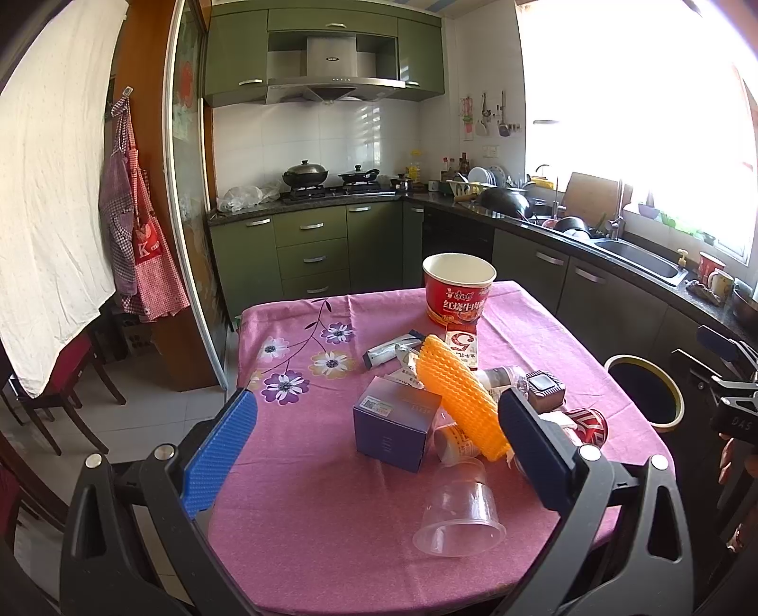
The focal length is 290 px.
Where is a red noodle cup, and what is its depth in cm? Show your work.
Pixel: (448, 300)
Edge pixels: (425, 290), (490, 287)
Span in pixels = √((490 − 425)² + (290 − 287)²) = 65 px
Real span ≈ 11.5 cm
Depth = focal length × real span / span in pixels = 290 × 11.5 / 65 = 51.3 cm
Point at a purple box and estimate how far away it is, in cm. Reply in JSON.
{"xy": [393, 415], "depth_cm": 26.0}
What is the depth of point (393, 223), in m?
1.92
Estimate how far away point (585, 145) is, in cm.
107.8
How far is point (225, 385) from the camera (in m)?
1.33
